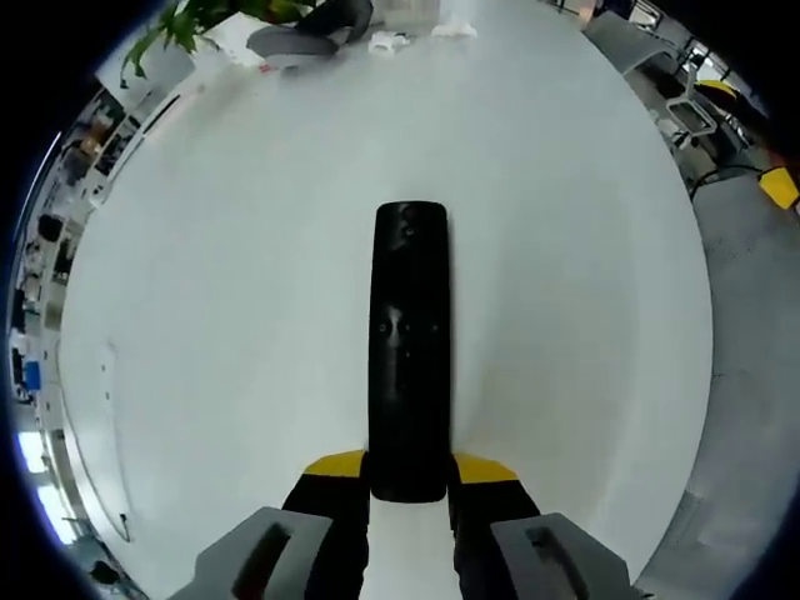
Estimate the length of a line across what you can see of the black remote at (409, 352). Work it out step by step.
True size ≈ 3.5 cm
Opposite edges: (369, 352), (450, 352)
Size in pixels = 450 - 369 = 81 px
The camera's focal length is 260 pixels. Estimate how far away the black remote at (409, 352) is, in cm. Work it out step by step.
Distance from the camera = focal length × true size / size in pixels = 260 × 3.5 / 81 = 11.2 cm
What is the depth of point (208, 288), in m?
0.142
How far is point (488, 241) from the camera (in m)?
0.138
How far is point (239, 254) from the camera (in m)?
0.144
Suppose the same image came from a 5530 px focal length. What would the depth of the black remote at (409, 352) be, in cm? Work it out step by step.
Distance from the camera = focal length × true size / size in pixels = 5530 × 3.5 / 81 = 239.0 cm
